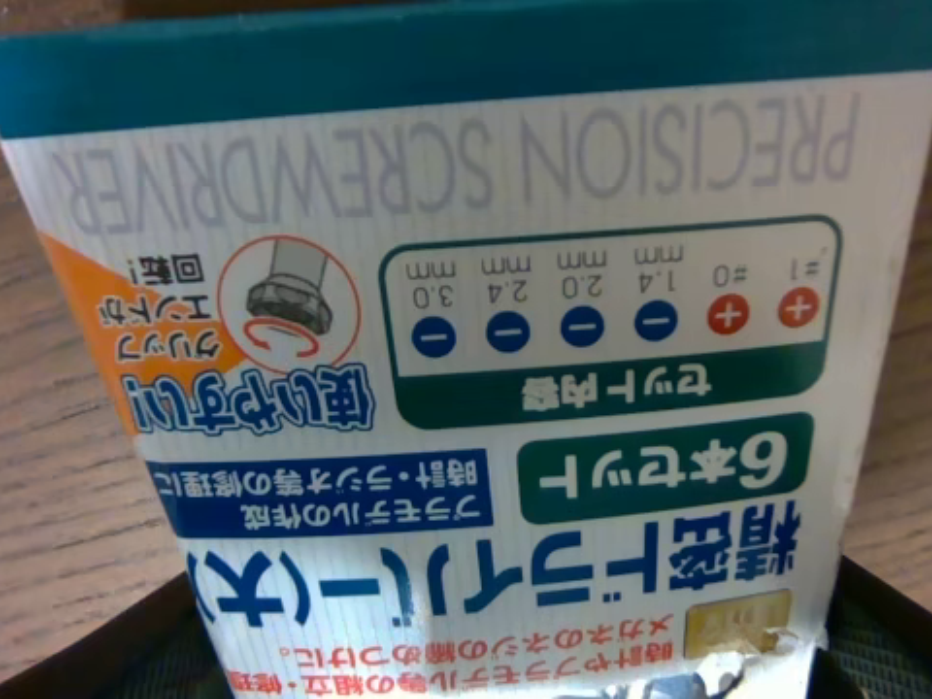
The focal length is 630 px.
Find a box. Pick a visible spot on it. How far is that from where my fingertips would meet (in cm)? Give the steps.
Where the fingertips would meet: at (511, 578), depth ≈ 9.5 cm
Box: at (480, 350), depth ≈ 5.5 cm
Ahead = object depth - fingertip depth = 5.5 - 9.5 = -4.0 cm
Right of the fingertips ≈ -0.3 cm
Down from the fingertips ≈ -3.5 cm
Total distance = √(ahead² + right² + down²) = √((-4.0)² + (-0.3)² + (-3.5)²) = 5.3 cm
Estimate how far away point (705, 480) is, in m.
0.061
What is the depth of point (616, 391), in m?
0.057
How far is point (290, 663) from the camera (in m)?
0.067
